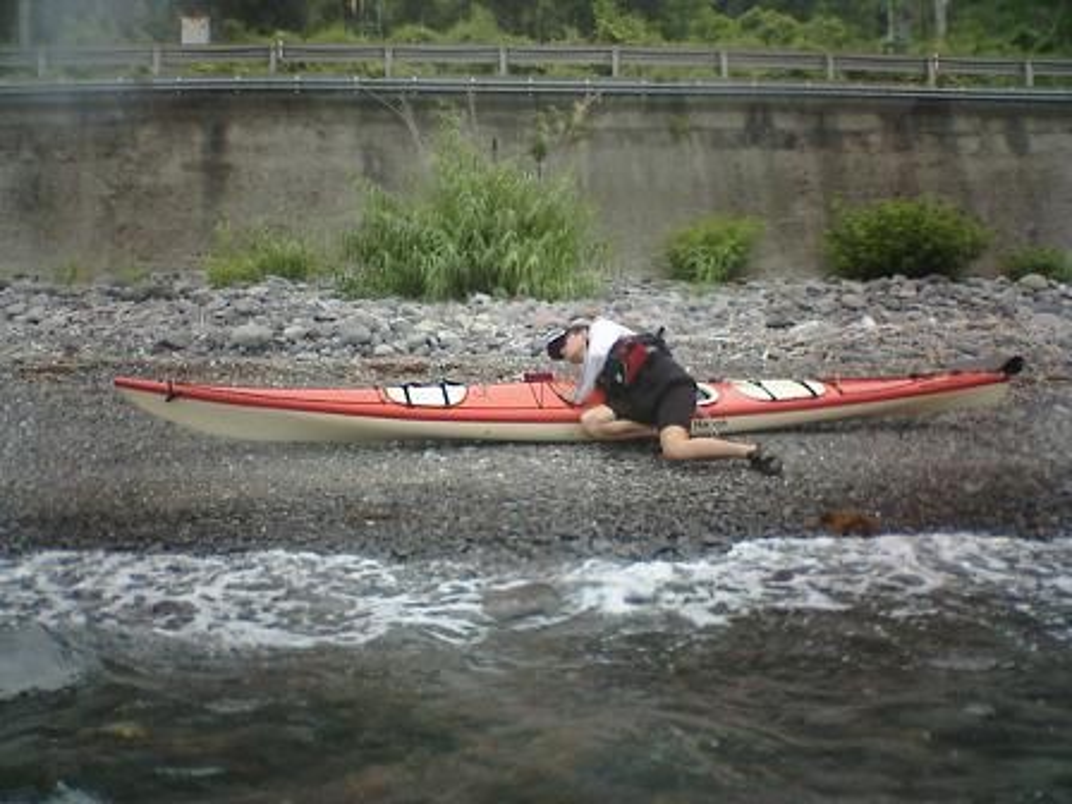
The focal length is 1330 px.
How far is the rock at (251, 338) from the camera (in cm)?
906.2
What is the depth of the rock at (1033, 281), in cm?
1345.7
